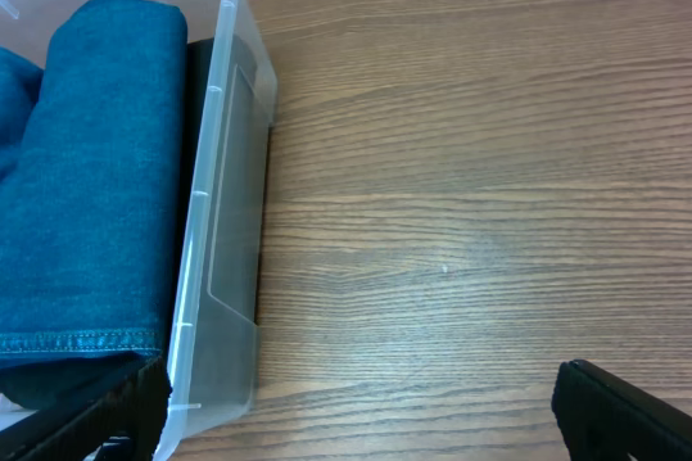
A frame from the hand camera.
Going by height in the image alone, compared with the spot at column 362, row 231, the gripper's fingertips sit lower.
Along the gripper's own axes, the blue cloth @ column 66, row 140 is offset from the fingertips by 20.9 centimetres to the left, 0.6 centimetres up and 21.7 centimetres forward.
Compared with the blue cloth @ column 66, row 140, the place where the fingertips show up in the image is lower.
